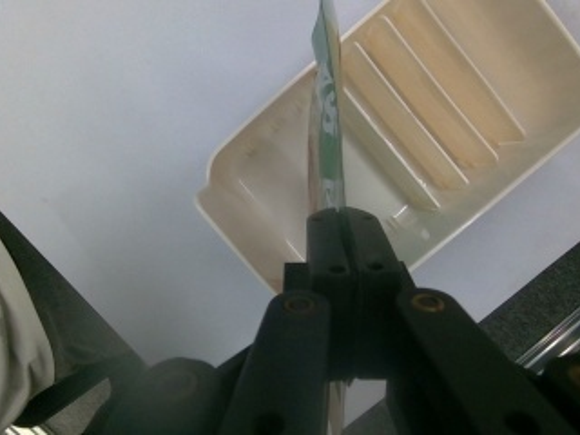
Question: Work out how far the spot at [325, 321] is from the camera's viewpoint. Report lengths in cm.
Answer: 6.9 cm

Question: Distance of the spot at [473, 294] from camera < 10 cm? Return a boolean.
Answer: False

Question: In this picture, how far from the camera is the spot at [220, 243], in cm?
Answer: 34.1 cm

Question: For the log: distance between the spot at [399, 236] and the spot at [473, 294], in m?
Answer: 0.097 m

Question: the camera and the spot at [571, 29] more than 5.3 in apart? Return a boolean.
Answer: True

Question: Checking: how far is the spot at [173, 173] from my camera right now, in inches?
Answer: 13.2 in

